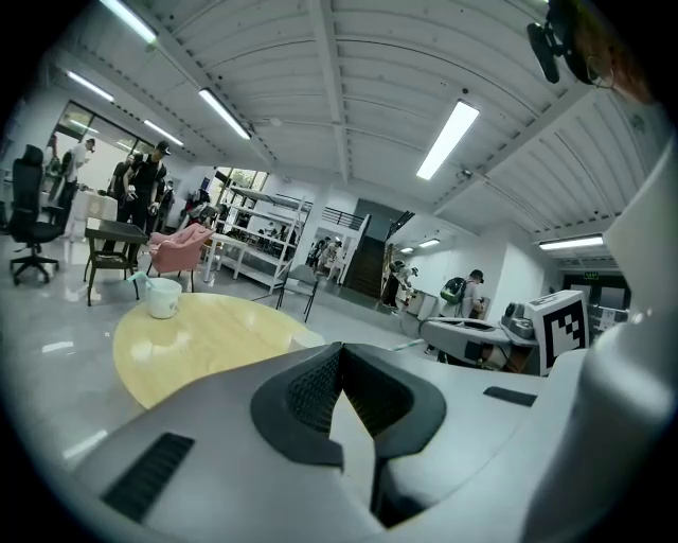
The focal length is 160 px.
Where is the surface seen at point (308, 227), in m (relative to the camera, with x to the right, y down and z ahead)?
(-0.703, -0.927, 3.427)

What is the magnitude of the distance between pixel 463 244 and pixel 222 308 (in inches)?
193.41

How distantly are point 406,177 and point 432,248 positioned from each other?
2.795m

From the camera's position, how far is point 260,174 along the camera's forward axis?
4.824 metres

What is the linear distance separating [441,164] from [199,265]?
174.24 inches

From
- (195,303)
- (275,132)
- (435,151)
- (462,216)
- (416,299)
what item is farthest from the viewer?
(416,299)

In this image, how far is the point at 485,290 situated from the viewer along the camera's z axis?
249.9cm

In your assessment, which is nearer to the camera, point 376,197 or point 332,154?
point 332,154

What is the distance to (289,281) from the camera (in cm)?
347.5

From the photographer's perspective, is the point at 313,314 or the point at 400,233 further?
the point at 400,233

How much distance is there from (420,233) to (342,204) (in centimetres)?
254.2

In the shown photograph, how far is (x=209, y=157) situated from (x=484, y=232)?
7644mm

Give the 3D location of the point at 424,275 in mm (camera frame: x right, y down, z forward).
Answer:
(2585, 179, 4622)

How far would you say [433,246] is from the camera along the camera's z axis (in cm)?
461.9

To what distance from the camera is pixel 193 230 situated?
182.1cm

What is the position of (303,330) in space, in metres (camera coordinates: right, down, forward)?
(-0.148, 0.244, 0.607)

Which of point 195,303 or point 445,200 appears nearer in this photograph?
point 195,303

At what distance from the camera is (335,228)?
178.51 inches

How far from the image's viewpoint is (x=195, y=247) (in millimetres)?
1651

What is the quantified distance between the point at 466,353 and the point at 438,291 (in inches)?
187.86

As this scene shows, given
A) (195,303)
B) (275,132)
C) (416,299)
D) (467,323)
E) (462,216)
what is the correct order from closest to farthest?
(467,323), (195,303), (275,132), (462,216), (416,299)

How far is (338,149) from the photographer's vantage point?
7.398 feet

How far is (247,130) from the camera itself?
1.938 m
